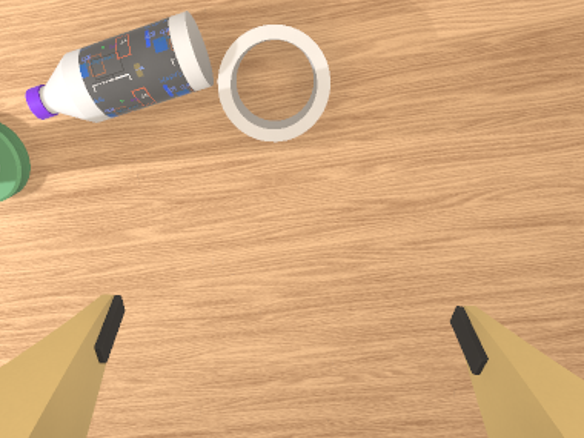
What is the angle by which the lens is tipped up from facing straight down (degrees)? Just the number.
22
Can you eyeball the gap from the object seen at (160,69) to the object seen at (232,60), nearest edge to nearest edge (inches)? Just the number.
0.3
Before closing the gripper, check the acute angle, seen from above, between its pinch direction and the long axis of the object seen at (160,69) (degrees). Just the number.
19
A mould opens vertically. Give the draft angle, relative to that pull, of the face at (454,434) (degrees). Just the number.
90
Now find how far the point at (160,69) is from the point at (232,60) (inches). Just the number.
2.4
